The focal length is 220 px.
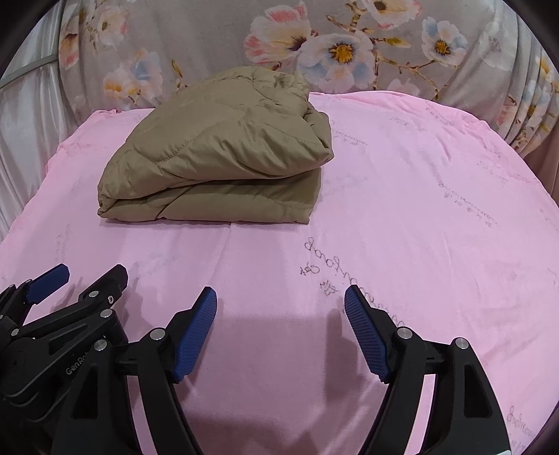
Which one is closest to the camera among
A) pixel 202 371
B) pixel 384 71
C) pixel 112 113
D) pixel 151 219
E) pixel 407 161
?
pixel 202 371

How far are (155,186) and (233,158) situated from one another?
3.05 inches

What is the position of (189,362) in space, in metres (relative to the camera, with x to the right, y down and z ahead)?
(-0.036, 0.050, 0.070)

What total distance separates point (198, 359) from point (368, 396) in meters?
0.10

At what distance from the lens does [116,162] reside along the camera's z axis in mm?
175

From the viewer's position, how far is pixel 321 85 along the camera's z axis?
1.655 feet

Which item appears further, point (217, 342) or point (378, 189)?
point (378, 189)

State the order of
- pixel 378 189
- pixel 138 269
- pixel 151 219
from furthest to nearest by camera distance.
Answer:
pixel 378 189, pixel 151 219, pixel 138 269

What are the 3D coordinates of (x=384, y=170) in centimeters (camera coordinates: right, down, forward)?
(13.3, -8.2, 24.8)

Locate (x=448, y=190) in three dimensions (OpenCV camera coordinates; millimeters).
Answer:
(221, -58, 218)

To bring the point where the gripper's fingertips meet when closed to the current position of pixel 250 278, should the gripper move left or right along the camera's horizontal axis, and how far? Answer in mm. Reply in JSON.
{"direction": "left", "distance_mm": 22}

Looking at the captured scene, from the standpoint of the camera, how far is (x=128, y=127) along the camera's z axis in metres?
0.43

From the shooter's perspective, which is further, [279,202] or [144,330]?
[279,202]

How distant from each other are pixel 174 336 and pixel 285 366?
2.59 inches

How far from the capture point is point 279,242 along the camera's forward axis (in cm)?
17.1

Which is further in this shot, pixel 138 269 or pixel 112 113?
pixel 112 113

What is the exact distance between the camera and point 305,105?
0.684ft

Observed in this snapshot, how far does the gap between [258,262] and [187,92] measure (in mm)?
253

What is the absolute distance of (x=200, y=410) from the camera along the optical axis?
0.09 m

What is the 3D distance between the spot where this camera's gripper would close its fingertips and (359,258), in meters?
0.07

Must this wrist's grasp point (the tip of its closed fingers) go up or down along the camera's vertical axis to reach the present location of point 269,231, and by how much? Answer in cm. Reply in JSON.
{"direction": "up", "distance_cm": 3.9}

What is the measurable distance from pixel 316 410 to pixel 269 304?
0.07m

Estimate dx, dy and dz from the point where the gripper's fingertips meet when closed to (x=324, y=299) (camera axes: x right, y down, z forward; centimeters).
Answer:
(2.7, 0.5, 0.6)

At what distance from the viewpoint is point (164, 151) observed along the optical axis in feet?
0.49

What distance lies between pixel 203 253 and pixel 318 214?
10.4 cm

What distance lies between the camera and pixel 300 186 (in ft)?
0.61

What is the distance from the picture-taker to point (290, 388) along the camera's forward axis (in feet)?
0.32
